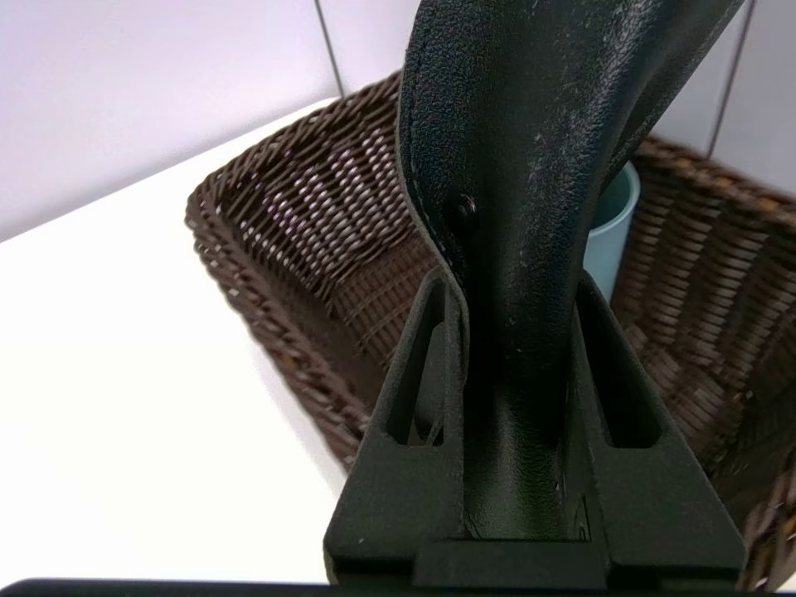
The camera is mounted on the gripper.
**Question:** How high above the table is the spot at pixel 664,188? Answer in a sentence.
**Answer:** Its height is 99mm.

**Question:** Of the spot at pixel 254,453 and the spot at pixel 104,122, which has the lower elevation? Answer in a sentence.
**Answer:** It's the spot at pixel 254,453.

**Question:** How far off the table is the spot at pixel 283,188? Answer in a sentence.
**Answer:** Its height is 85mm.

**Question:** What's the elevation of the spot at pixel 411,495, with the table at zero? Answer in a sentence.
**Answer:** It's 190mm up.

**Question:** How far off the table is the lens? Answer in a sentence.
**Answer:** It's 259mm up.

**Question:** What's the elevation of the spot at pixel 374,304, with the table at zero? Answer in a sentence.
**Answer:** Its height is 18mm.

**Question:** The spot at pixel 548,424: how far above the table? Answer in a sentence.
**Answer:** Its height is 172mm.

